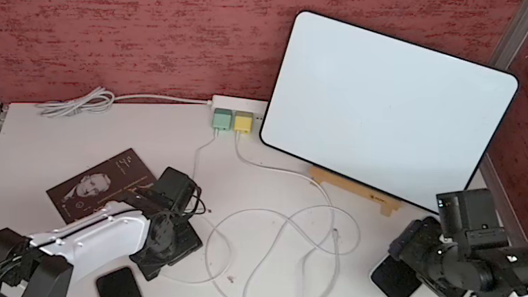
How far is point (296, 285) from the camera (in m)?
0.938
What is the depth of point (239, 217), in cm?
103.3
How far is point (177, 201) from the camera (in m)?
0.777
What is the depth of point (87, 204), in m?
1.031
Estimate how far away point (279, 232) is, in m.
1.012
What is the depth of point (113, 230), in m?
0.601
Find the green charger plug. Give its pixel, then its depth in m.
(222, 118), 1.182 m
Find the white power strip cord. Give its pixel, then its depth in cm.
(95, 100), 122.0 cm
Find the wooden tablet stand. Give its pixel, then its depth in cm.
(389, 204), 101.1 cm
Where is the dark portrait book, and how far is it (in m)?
(125, 174), 1.089 m
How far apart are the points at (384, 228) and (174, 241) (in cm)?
46.4
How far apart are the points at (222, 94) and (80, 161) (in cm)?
37.4
